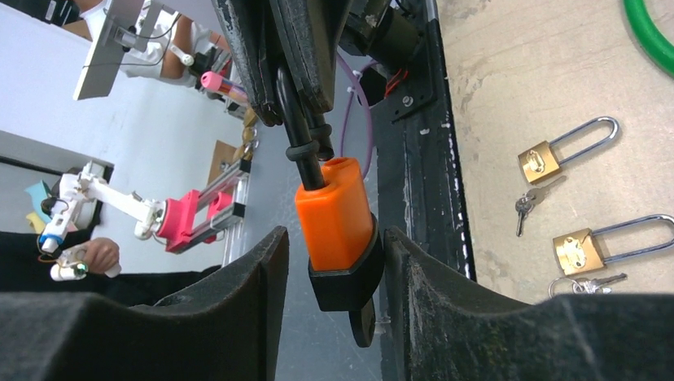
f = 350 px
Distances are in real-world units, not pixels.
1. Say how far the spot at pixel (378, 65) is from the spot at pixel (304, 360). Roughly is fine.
0.44 meters
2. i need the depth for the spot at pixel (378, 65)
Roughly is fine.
0.54 meters
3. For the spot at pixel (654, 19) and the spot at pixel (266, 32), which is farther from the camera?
the spot at pixel (654, 19)
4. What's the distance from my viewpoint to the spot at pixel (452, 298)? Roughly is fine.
0.07 meters
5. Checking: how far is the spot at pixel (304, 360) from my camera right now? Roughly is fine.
0.47 meters
